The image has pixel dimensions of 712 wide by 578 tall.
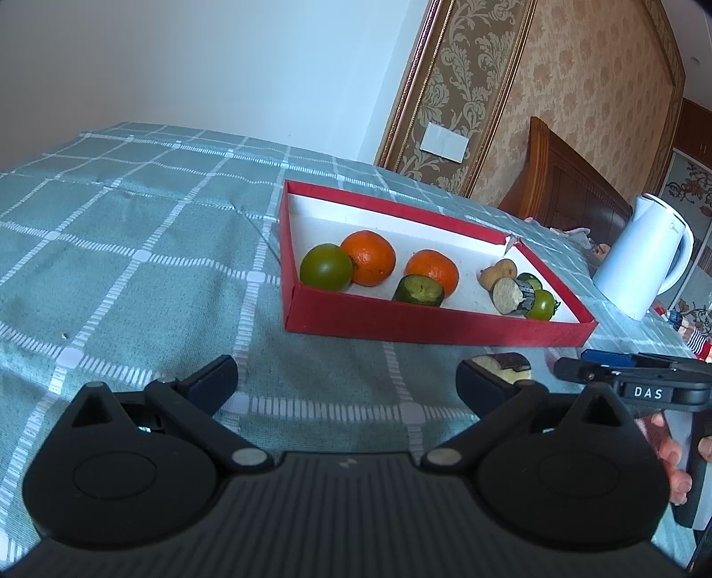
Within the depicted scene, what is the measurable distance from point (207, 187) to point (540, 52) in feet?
4.236

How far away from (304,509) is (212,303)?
163 mm

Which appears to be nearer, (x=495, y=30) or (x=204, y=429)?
(x=204, y=429)

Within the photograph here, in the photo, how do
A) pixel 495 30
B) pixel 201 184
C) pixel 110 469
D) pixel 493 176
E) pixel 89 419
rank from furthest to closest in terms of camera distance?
1. pixel 493 176
2. pixel 495 30
3. pixel 201 184
4. pixel 89 419
5. pixel 110 469

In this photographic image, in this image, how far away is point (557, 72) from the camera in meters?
0.950

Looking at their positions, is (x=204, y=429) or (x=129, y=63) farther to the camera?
(x=129, y=63)

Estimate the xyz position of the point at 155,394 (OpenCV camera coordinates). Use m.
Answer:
(-0.055, 0.032, 0.080)

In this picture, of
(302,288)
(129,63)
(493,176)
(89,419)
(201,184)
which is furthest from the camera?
(493,176)

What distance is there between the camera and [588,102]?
1.096 m

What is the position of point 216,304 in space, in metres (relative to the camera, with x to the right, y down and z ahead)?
(-0.079, 0.014, 0.190)

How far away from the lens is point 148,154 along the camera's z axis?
38.0 cm

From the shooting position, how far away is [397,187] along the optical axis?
585 mm

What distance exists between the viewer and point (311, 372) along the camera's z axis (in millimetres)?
169

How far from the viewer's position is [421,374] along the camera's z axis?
0.194m

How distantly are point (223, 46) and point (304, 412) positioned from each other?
84.6 cm

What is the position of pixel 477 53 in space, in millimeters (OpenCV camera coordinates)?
(393, -687, 766)

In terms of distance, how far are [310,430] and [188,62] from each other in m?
0.852

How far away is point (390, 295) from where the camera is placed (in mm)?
255

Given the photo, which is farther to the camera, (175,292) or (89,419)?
(175,292)

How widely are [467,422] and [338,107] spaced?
34.46 inches

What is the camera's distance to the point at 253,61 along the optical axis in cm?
67.3

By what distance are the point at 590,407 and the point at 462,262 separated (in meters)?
0.303

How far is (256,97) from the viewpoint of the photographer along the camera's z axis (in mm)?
735
